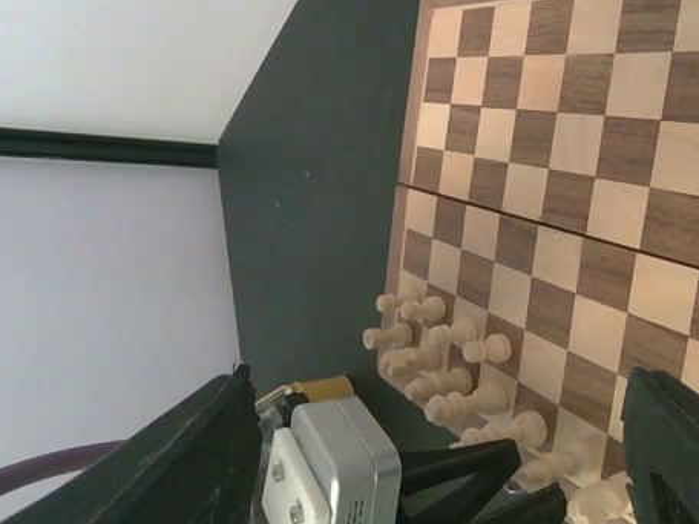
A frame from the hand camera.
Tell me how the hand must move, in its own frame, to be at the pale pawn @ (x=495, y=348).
right: 1.3 inches, down: 5.7 inches, forward: 7.3 inches
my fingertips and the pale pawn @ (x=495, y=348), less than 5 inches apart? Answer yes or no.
no
